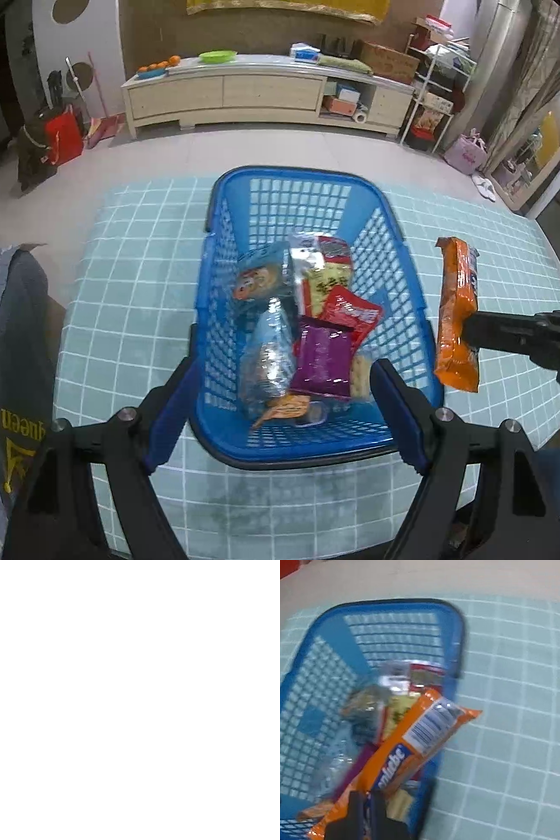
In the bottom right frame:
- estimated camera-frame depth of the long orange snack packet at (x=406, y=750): 12 cm
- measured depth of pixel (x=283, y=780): 24 cm
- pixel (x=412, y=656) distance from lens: 32 cm
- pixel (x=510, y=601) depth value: 40 cm
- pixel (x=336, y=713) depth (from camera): 32 cm
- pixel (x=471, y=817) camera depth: 26 cm
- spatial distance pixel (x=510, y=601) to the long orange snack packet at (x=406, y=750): 37 cm
